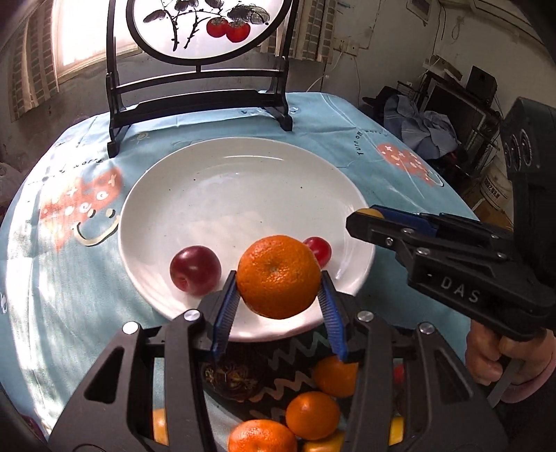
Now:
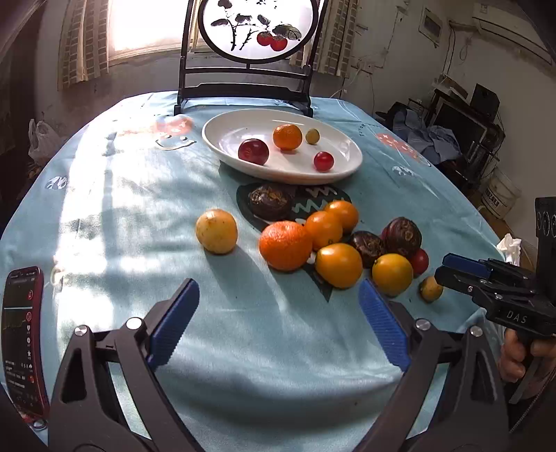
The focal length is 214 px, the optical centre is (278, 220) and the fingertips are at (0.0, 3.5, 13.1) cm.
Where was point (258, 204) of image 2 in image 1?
[215, 390]
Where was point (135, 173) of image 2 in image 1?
[59, 300]
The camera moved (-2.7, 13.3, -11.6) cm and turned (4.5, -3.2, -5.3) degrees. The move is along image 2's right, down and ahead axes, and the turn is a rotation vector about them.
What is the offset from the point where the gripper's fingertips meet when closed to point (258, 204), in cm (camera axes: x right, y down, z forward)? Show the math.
In image 1: (215, 390)
Lens distortion: too large to triangulate
Depth ≈ 21.7 cm
Right of the camera = (x - centre x) * depth / focal length = (258 - 278) * 21.7 / 214 = -2.0 cm
Down from the camera = (y - centre y) * depth / focal length = (204 - 220) * 21.7 / 214 = -1.6 cm
Offset = (right, down, depth) - fingertips = (-2.0, -1.6, 21.7) - (0.0, 3.5, 13.1) = (-2.0, -5.1, 8.6) cm
Between the fingers? no
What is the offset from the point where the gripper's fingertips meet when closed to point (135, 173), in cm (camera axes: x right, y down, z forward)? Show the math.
In image 1: (59, 300)
Lens distortion: too large to triangulate
Depth ≈ 23.8 cm
Right of the camera ≈ -19.3 cm
Down from the camera ≈ -6.4 cm
Offset = (right, down, depth) - fingertips = (-19.3, -6.4, 23.8) - (0.0, 3.5, 13.1) = (-19.3, -9.9, 10.7) cm
Between the fingers? no
